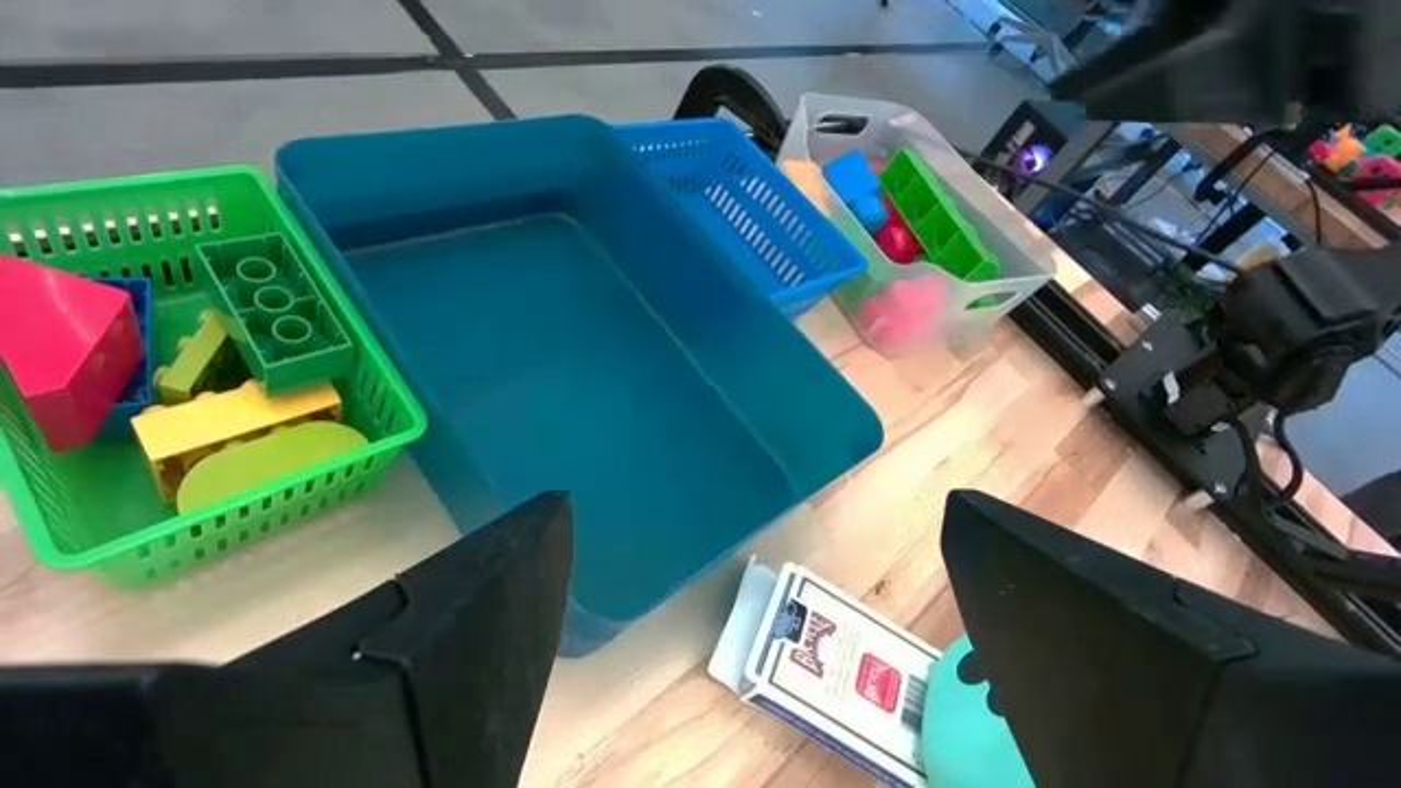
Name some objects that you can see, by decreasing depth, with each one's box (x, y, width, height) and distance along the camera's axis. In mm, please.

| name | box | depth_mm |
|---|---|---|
| red ball | [873, 221, 49, 44] | 552 |
| green toy brick | [880, 149, 120, 131] | 529 |
| blue toy block | [823, 151, 66, 81] | 525 |
| blue plastic basket | [617, 118, 248, 199] | 491 |
| clear plastic bin | [779, 94, 278, 261] | 472 |
| teal plastic object | [278, 116, 604, 541] | 398 |
| teal plastic object | [922, 637, 113, 151] | 279 |
| green toy brick | [199, 234, 156, 160] | 271 |
| yellow toy block | [153, 311, 79, 94] | 262 |
| blue toy block | [96, 278, 59, 162] | 255 |
| green plastic basket | [0, 166, 427, 418] | 248 |
| yellow toy block | [131, 381, 210, 120] | 242 |
| red toy block | [0, 256, 144, 195] | 224 |

